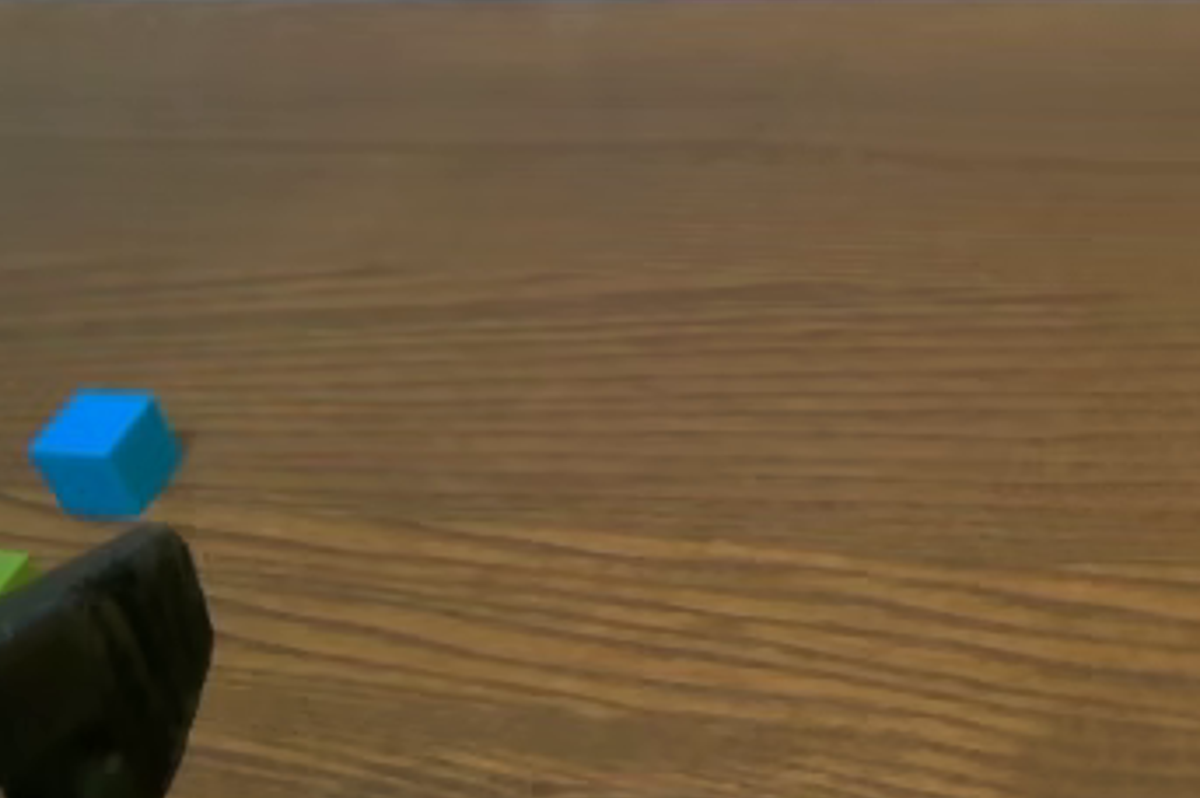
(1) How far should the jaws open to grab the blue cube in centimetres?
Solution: Approximately 3.9 centimetres
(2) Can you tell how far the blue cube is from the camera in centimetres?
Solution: Approximately 33.1 centimetres
